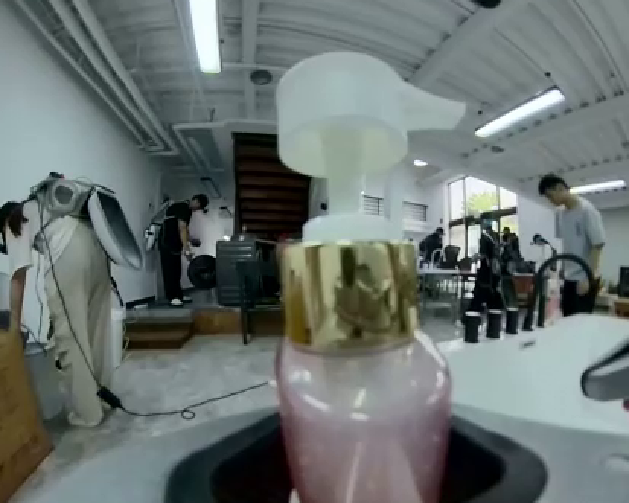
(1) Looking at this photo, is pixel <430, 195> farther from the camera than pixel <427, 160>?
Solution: Yes.
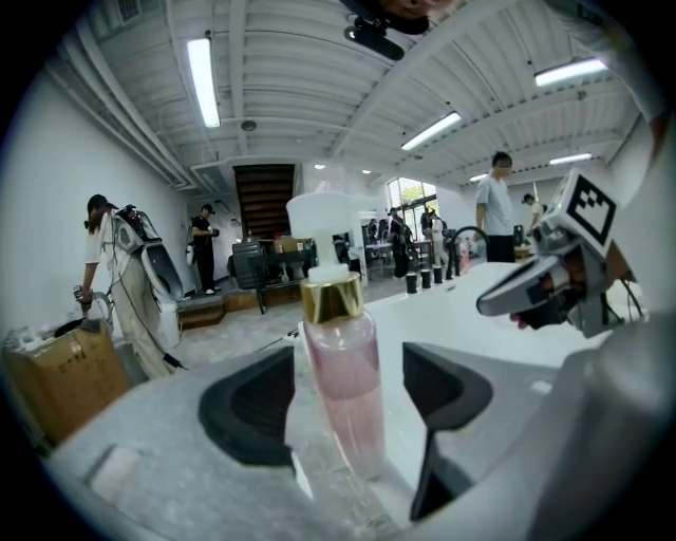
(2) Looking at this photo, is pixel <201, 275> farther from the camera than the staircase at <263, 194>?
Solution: No.
